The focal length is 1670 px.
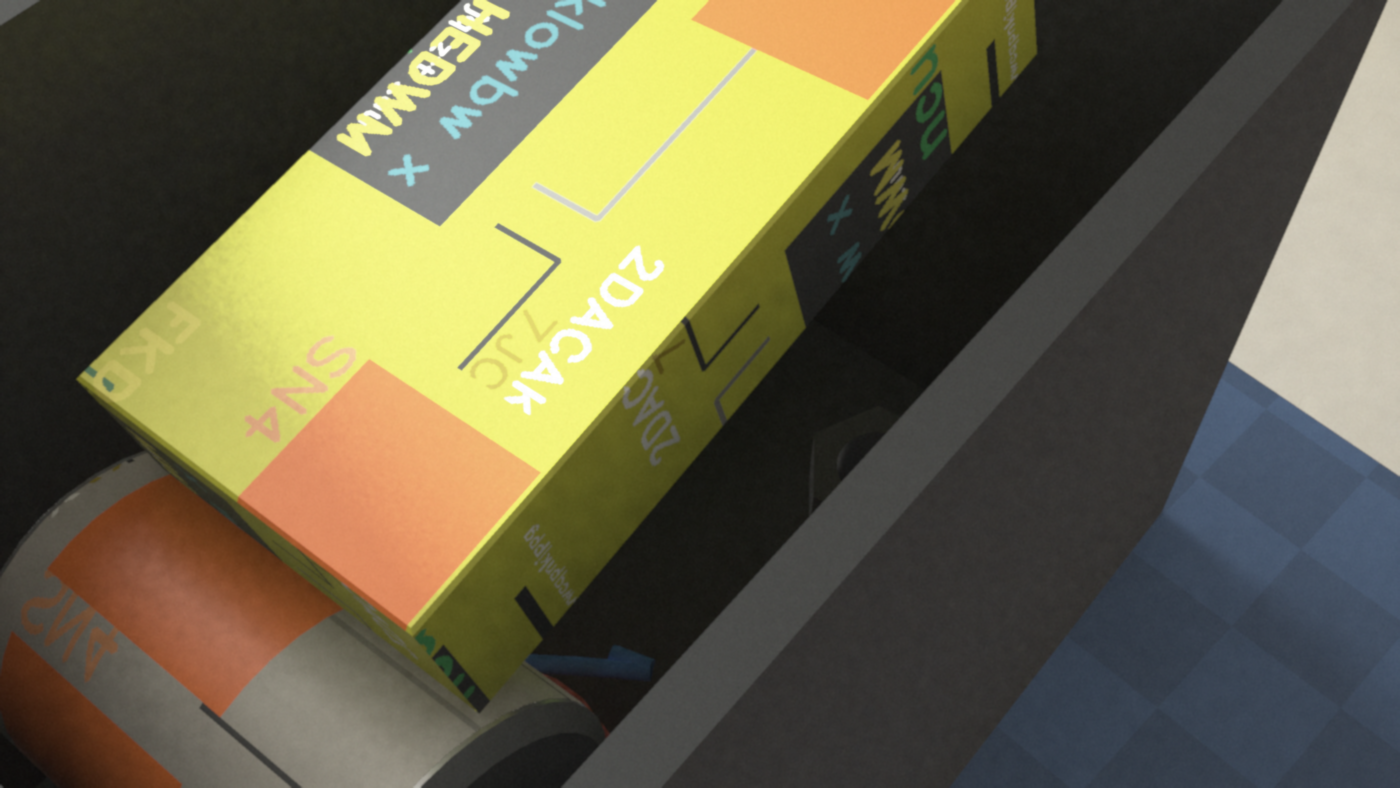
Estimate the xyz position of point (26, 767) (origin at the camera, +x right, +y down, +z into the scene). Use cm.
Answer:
(-17.8, 9.9, 44.2)

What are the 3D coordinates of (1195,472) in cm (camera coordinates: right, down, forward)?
(15.3, 2.4, 51.8)

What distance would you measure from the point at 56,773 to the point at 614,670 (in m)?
0.155

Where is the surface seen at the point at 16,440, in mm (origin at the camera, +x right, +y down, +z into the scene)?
(-152, 10, 372)

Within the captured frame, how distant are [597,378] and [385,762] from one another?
0.242 ft

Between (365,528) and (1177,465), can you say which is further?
(1177,465)

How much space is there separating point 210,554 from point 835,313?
0.266m

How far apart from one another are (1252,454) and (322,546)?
34.1 cm

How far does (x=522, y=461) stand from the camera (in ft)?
0.900

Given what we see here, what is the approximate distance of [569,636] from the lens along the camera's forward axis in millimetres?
479

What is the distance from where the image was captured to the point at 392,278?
0.301 m

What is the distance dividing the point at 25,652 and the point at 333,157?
0.110 meters

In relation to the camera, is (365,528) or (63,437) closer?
(365,528)

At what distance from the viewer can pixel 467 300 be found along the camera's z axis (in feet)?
0.967

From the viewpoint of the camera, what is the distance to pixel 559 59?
1.055ft

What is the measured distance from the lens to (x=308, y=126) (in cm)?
39.5

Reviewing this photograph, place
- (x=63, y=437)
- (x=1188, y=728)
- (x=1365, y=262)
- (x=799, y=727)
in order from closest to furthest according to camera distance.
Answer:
(x=799, y=727), (x=63, y=437), (x=1188, y=728), (x=1365, y=262)

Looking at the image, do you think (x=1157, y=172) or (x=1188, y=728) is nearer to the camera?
(x=1157, y=172)

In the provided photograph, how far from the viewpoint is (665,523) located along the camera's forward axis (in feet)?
1.644

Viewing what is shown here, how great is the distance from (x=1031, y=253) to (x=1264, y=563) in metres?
0.126

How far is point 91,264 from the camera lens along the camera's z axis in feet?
1.185

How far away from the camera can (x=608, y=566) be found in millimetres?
492

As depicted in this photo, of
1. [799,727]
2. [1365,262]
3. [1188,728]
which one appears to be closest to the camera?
[799,727]
